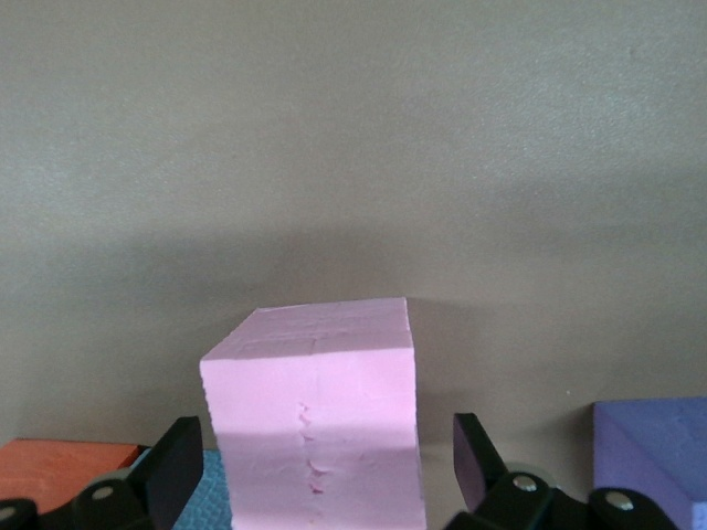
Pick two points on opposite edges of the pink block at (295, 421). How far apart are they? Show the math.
Physical span ≈ 6.0 cm
Edges: (214, 427), (415, 413)
Span in the image = √((415 - 214)² + (427 - 413)²) = 201 px
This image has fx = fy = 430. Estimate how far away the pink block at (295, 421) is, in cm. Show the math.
Distance = focal length · physical span / span in the image = 430 · 6.0 / 201 = 12.8 cm
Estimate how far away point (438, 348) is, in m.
0.18
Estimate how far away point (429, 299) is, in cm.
17.6
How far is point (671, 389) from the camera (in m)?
0.18
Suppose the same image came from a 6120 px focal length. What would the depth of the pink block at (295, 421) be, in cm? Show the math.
Distance = focal length · physical span / span in the image = 6120 · 6.0 / 201 = 182.7 cm
